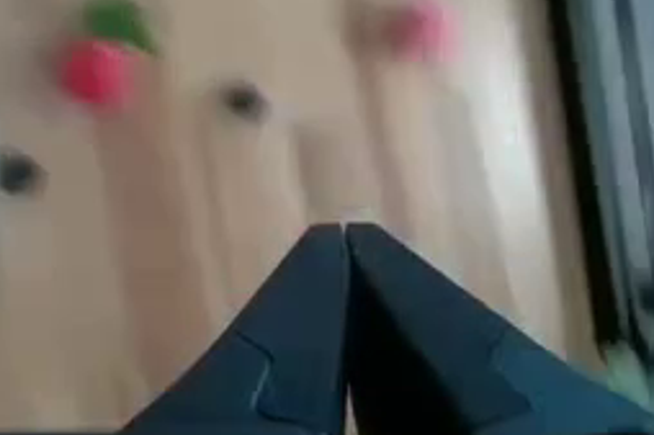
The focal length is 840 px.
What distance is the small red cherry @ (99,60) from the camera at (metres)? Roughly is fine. 0.32 m
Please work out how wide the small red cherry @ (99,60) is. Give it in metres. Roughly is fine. 0.03 m
